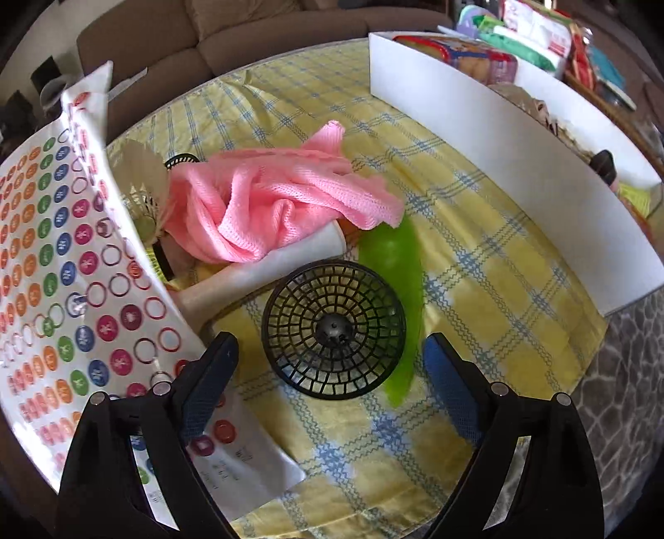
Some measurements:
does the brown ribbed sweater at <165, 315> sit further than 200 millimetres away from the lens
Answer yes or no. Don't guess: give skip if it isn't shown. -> skip
Please tell me the depth of the spot at pixel <368, 345> as seen from the camera. Use millimetres. -> 113 millimetres
Tell me how far into the scene the spot at pixel <419, 212> sits, measured from the camera. Use millimetres. -> 146 millimetres
What is the distance between the spot at pixel <215, 212> and the pink cloth at <270, 203>, measured point to point? Use millimetres. Don't guess: give skip if it isn't shown. -> 25 millimetres
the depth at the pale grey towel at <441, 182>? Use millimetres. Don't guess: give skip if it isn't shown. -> skip
